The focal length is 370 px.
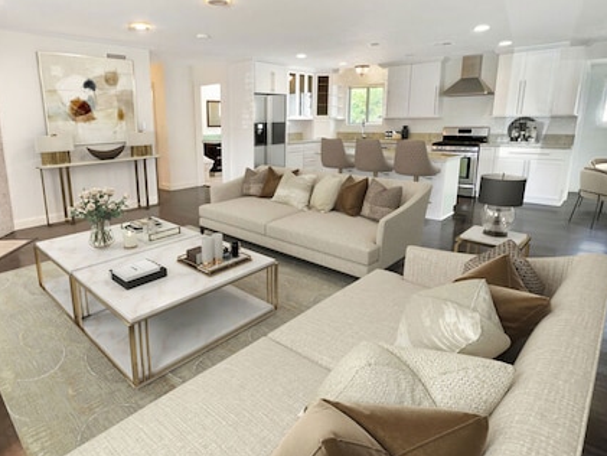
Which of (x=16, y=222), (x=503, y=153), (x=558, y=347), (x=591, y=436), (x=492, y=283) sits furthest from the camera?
(x=503, y=153)

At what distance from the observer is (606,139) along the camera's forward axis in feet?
22.4

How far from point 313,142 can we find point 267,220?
4348 mm

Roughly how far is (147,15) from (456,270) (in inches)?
136

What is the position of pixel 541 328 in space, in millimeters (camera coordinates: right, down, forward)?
(734, 307, 1334)

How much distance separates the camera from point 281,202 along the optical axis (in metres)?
3.97

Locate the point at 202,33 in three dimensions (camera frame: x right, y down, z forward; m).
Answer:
(-1.23, -2.34, 4.09)

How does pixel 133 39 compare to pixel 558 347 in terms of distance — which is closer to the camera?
pixel 558 347

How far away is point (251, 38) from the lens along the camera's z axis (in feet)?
14.5

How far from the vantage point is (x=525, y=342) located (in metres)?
1.42

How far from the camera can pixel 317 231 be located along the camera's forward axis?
323cm

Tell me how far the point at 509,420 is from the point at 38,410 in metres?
1.96

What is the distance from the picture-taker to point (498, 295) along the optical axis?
1440 mm

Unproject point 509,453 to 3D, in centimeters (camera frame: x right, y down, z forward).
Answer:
(36, 40, 77)

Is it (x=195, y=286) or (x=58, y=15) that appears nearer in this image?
(x=195, y=286)

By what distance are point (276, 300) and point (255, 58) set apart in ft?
15.5

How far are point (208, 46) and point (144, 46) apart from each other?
899 mm

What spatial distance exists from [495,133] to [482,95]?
69cm

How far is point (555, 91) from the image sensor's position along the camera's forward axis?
6034 millimetres

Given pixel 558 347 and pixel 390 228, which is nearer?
pixel 558 347

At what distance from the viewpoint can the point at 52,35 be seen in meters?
3.88

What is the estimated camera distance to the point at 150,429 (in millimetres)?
1171

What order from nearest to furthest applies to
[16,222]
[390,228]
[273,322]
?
[273,322] → [390,228] → [16,222]
